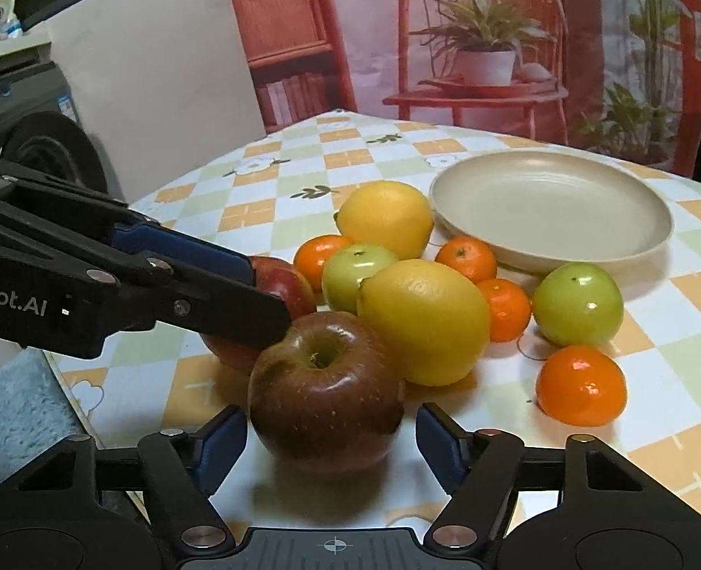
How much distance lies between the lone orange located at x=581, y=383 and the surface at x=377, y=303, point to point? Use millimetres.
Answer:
roughly 97 millimetres
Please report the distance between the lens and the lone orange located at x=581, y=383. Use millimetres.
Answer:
roughly 158 millimetres
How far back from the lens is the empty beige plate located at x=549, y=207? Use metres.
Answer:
roughly 0.326 metres
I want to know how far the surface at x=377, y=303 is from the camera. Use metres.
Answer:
roughly 0.190 metres
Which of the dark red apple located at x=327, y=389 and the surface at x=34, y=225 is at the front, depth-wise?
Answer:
the surface at x=34, y=225
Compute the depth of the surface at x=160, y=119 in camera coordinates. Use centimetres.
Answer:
roughly 116.9 centimetres
